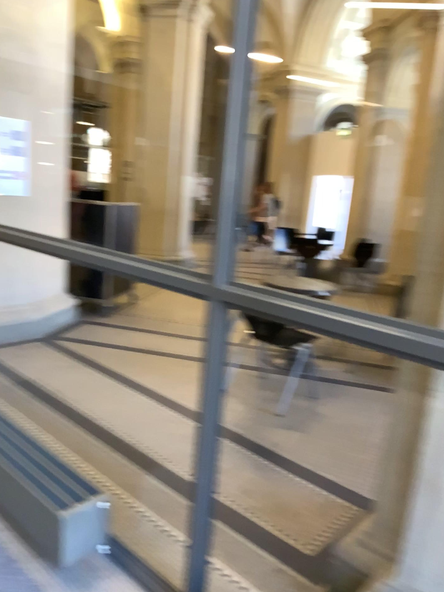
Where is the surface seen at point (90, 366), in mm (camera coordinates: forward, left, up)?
(3948, 1022, -544)

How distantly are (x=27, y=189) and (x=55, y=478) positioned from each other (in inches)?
118

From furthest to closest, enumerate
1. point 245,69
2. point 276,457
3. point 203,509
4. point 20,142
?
point 20,142, point 276,457, point 203,509, point 245,69

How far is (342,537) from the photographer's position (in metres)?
2.16

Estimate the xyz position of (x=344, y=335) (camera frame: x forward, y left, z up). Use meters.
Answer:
(1.21, -0.29, -0.09)

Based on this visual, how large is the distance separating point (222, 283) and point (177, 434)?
180 cm

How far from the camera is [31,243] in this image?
210cm

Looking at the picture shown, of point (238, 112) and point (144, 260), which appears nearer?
point (238, 112)

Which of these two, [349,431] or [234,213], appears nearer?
[234,213]

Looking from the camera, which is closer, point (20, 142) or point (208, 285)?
point (208, 285)

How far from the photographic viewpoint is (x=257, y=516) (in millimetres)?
2291

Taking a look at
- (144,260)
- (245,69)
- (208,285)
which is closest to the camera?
(245,69)

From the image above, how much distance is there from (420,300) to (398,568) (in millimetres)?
898

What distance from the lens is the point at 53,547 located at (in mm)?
1787

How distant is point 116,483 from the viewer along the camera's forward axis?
248 centimetres

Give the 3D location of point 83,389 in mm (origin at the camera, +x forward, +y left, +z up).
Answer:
(3507, 956, -646)

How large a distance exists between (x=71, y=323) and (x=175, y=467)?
265 cm

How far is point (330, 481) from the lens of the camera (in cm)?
261

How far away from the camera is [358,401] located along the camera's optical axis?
363cm

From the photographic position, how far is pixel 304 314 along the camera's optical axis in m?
1.23

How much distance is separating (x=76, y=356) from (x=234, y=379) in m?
1.30

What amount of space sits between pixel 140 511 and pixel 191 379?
5.17 feet

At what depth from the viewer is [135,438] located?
290cm
